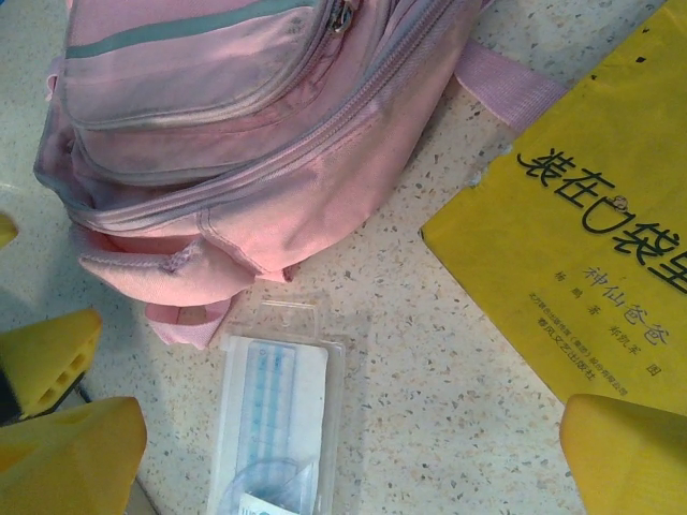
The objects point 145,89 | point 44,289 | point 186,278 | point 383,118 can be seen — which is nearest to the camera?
point 383,118

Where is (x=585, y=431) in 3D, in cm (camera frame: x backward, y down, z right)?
(-8.4, 3.5, 4.9)

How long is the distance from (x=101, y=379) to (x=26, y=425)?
29.0cm

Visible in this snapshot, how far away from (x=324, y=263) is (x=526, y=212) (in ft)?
0.355

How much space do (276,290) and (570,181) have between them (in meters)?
0.162

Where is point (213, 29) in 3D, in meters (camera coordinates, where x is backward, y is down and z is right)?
(-0.216, -0.121, -0.069)

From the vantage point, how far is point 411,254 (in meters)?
0.209

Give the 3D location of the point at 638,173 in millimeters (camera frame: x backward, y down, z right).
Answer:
(-152, -32, 107)

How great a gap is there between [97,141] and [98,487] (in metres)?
0.242

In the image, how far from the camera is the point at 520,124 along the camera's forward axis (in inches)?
7.39

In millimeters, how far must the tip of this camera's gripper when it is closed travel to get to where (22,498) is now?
58

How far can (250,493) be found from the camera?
0.771ft

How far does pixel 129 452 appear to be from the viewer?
0.292ft

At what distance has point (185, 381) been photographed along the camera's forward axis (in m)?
0.280

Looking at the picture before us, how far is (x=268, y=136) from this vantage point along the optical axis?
0.208m

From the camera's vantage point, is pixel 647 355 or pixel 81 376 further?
pixel 81 376

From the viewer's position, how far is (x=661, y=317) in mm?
143

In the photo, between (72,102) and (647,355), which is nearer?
(647,355)

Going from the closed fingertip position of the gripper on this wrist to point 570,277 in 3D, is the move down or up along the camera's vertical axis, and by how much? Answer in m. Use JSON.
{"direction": "up", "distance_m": 0.029}

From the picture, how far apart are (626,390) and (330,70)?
7.16 inches

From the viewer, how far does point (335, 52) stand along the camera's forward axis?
19.8 centimetres

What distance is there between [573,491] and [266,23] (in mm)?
241

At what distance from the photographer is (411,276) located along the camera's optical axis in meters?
0.208

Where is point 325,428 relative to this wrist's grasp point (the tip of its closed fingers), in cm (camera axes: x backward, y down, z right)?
(-12.7, 5.3, -1.2)

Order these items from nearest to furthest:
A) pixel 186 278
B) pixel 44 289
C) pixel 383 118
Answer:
1. pixel 383 118
2. pixel 186 278
3. pixel 44 289

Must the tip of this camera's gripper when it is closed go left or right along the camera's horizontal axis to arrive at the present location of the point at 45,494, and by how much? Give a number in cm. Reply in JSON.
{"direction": "left", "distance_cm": 4.9}

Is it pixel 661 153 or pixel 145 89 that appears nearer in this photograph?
pixel 661 153
